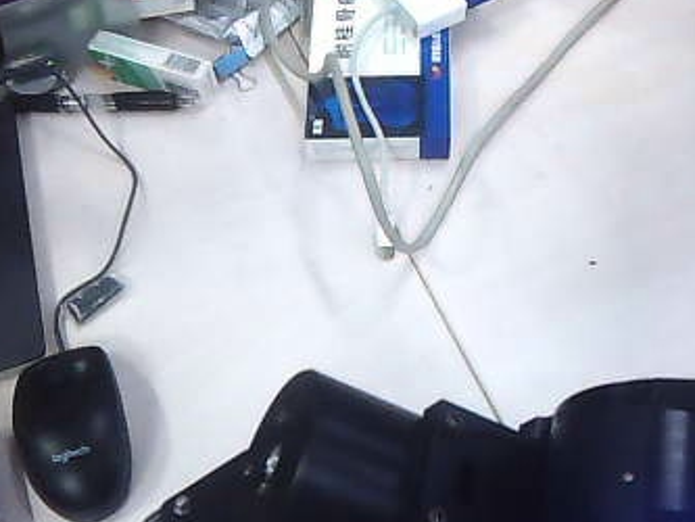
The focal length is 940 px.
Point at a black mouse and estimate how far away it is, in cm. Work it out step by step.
Position in the image: (72, 433)
Opposite edges: (20, 450), (125, 426)
Size in pixels = sqrt((125 - 20)**2 + (450 - 426)**2) = 108 px
Real size ~ 5.8 cm
Depth = focal length * real size / size in pixels = 940 * 5.8 / 108 = 50.5 cm
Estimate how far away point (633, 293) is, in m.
0.572
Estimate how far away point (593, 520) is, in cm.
24.2
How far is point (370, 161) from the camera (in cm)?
63.6
